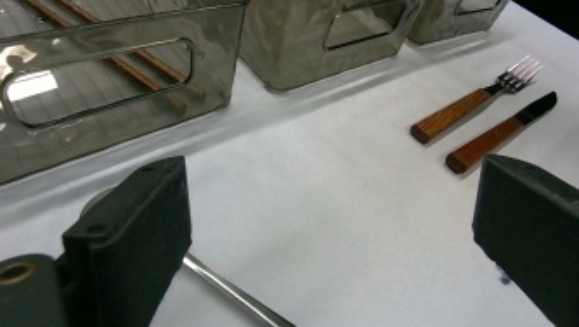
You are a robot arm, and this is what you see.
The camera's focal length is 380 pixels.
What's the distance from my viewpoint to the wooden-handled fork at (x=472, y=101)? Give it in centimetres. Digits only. 30.2
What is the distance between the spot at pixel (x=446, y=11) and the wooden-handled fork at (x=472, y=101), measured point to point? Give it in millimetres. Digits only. 97
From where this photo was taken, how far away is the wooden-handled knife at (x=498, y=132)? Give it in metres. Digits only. 0.285
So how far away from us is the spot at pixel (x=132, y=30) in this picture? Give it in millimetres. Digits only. 164
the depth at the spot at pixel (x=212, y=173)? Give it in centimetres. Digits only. 21.5
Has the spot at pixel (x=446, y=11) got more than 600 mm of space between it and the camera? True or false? false
